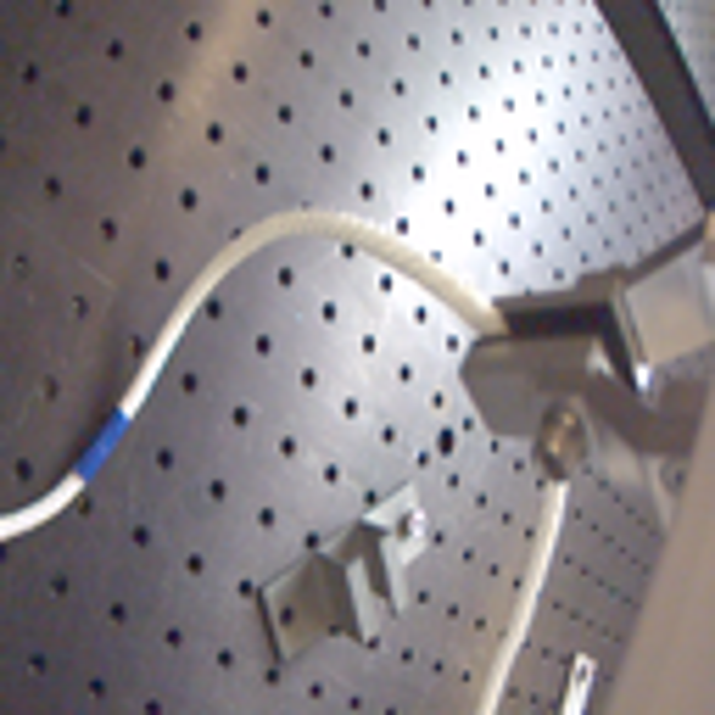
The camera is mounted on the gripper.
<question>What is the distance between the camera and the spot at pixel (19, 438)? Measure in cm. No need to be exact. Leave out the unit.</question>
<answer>19</answer>
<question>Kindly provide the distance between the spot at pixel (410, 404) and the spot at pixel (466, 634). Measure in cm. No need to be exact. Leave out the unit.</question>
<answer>11</answer>
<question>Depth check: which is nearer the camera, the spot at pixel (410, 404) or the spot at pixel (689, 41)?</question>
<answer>spot at pixel (410, 404)</answer>
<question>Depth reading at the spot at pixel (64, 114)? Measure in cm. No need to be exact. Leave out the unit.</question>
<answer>19</answer>
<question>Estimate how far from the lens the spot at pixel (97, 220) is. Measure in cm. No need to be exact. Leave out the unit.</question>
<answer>20</answer>
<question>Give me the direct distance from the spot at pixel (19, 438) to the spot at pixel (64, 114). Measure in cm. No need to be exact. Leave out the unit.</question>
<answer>9</answer>
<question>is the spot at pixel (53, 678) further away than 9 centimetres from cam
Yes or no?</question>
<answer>yes</answer>
